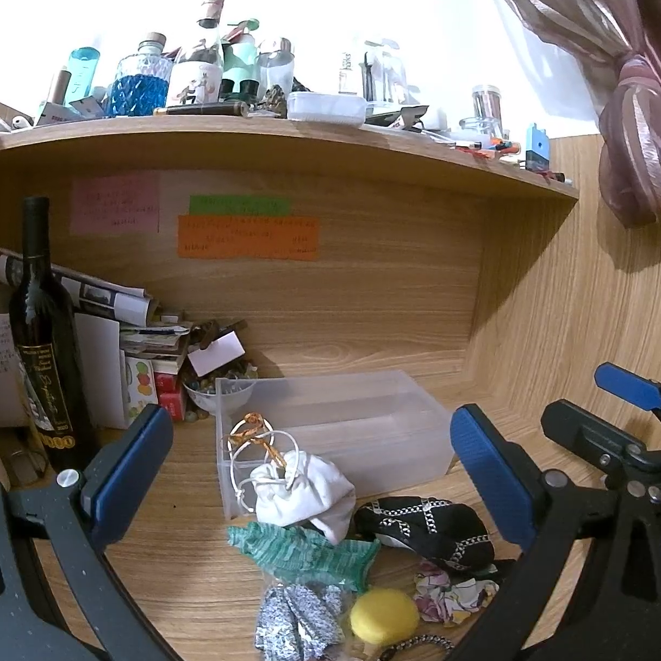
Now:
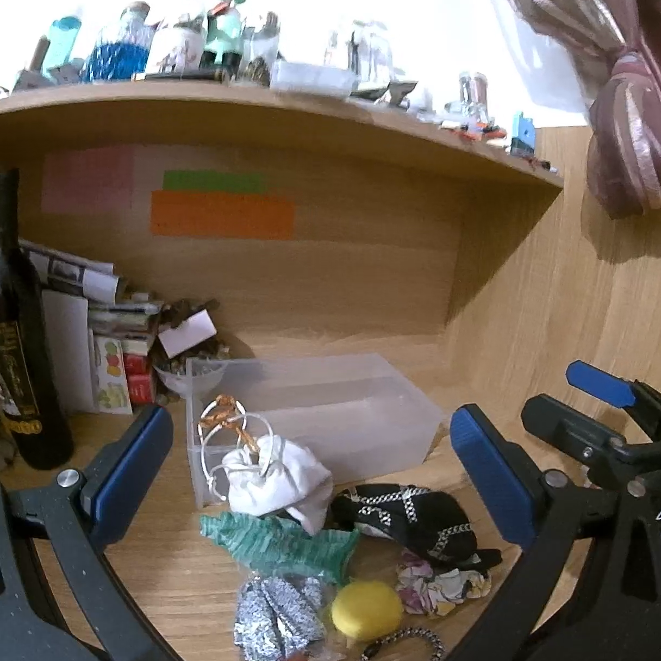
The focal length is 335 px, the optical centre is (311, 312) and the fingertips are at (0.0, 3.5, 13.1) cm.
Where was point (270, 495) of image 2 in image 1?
[296, 507]
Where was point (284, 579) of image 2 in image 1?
[306, 586]
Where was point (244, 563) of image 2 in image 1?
[269, 571]
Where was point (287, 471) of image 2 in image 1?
[312, 484]
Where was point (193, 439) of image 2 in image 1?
[223, 454]
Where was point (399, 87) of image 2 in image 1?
[412, 111]
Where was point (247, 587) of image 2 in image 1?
[270, 594]
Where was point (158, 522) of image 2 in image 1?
[187, 532]
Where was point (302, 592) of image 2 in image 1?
[323, 599]
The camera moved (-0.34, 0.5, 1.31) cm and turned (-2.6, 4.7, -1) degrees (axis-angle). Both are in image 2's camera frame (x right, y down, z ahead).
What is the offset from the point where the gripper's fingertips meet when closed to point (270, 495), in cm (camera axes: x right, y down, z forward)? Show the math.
Match in image 1: (296, 507)
Lens distortion: too large to triangulate
Depth ≈ 18.8 cm
Right of the camera ≈ -2.5 cm
Down from the camera ≈ 11.6 cm
From the fingertips = (right, down, depth) - fingertips = (-2.5, 11.6, 18.8) - (0.0, 3.5, 13.1) = (-2.5, 8.1, 5.7) cm
Between the fingers? no
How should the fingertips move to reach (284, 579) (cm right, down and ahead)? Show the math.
Match in image 1: (306, 586)
Lens distortion: too large to triangulate
Depth ≈ 17.4 cm
Right of the camera ≈ -1.9 cm
Down from the camera ≈ 18.2 cm
From the fingertips = (right, down, depth) - fingertips = (-1.9, 18.2, 17.4) - (0.0, 3.5, 13.1) = (-1.9, 14.7, 4.3) cm
Between the fingers? no
